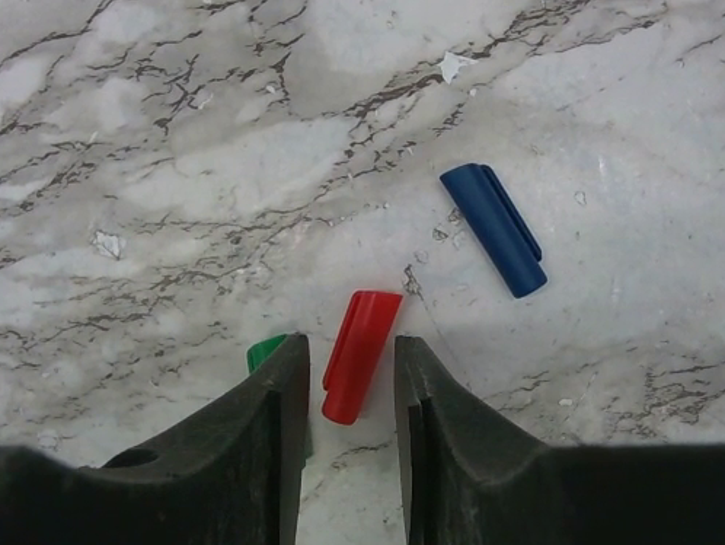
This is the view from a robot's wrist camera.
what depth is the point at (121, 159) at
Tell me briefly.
18.7 centimeters or so.
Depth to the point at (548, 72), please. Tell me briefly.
Roughly 16.7 centimeters from the viewpoint.
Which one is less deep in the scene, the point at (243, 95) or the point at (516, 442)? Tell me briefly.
The point at (516, 442).
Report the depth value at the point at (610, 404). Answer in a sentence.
It's about 16.7 centimeters away.
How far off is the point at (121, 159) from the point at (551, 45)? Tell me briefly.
Looks like 13.8 centimeters.
